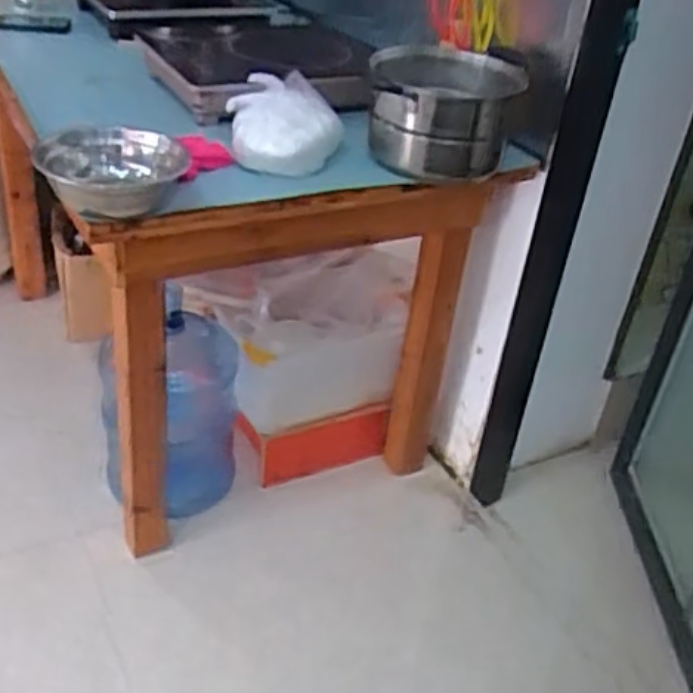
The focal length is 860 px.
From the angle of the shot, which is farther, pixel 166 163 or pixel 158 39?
pixel 158 39

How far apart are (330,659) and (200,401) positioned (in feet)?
1.88

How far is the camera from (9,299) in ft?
8.07

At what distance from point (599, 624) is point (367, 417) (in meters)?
0.66

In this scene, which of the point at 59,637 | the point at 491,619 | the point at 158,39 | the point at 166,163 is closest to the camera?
the point at 166,163

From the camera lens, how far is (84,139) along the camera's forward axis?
1.28m

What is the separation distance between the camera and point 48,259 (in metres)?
2.35

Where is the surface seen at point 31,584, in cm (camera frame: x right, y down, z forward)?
(-60.4, 45.6, 163.6)

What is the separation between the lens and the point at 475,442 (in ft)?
6.44

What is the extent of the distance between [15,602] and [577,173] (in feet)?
4.41

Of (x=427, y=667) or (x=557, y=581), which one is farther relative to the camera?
(x=557, y=581)

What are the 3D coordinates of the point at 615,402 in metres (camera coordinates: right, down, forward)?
(0.655, 0.137, 2.082)

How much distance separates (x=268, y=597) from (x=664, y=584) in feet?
2.95

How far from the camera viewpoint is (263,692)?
4.905 feet

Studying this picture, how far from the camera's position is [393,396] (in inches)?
76.15

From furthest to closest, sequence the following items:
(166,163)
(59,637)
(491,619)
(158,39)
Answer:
(158,39) > (491,619) > (59,637) > (166,163)

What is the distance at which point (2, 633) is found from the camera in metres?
1.53

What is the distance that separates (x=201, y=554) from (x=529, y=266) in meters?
0.90

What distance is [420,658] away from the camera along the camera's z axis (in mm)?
1609

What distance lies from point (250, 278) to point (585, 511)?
93.6 cm

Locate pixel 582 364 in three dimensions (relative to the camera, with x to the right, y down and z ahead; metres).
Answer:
(0.563, 0.042, 2.036)

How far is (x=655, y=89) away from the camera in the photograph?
5.218 feet
